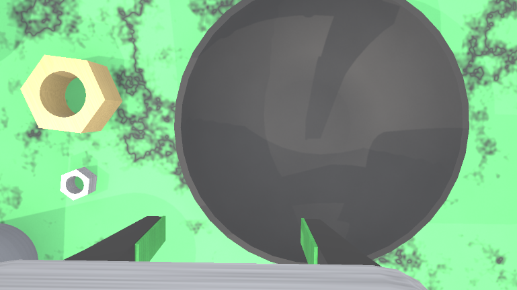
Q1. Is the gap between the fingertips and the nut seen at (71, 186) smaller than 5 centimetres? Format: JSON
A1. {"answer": false}

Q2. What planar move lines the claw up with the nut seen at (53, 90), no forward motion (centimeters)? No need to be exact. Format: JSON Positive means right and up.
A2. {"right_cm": -10, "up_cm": 7}

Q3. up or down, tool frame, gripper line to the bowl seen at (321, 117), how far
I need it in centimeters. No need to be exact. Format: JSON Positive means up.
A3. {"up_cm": 5}

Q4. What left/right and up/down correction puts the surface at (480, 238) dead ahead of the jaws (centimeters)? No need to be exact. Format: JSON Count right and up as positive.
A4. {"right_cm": 15, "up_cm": -2}

